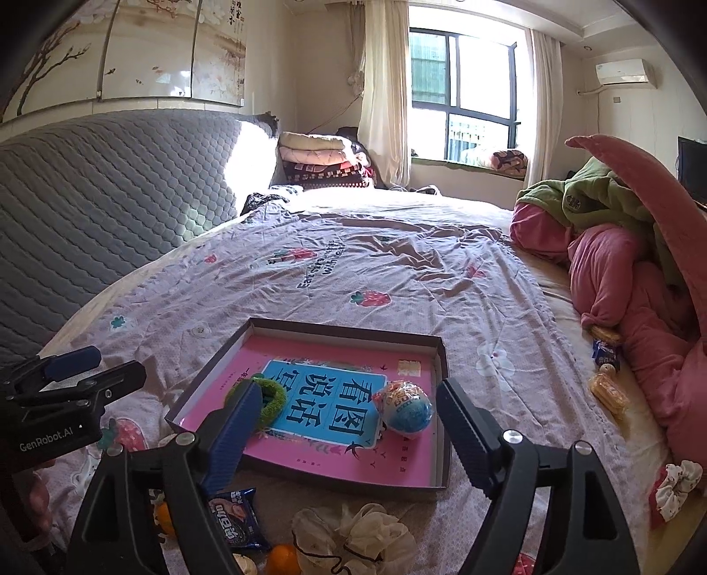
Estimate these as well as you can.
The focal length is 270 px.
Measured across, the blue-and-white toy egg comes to five centimetres.
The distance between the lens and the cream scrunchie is fourteen centimetres.
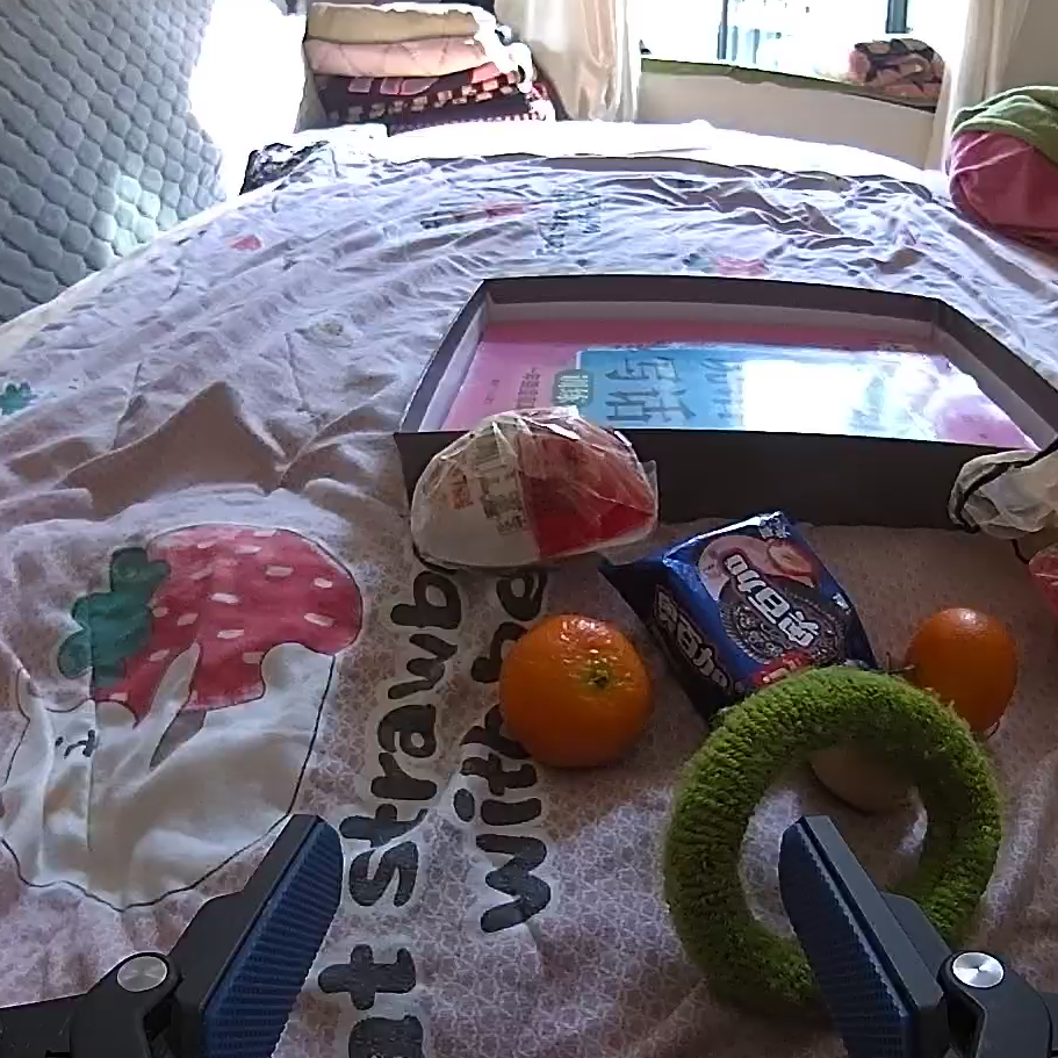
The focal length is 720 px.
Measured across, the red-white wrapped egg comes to five centimetres.
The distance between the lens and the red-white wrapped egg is twenty centimetres.
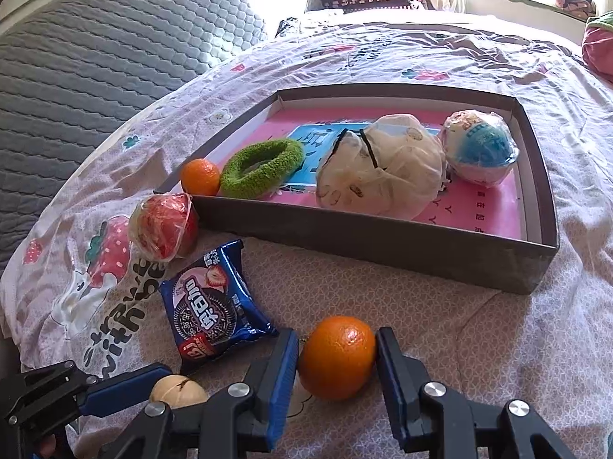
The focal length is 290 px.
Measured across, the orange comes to three centimetres.
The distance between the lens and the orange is ten centimetres.
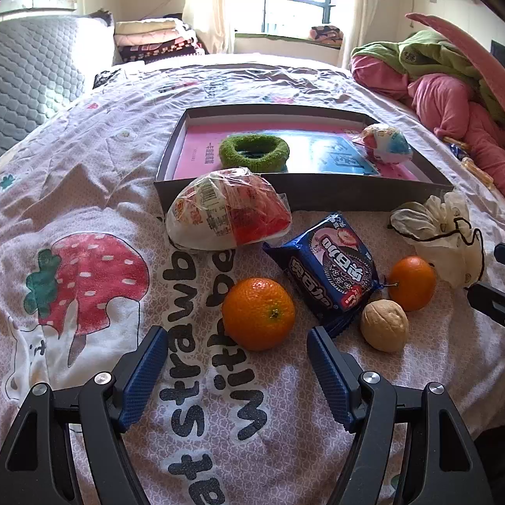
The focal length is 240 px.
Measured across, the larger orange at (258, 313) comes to four centimetres.
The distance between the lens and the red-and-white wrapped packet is thirteen centimetres.
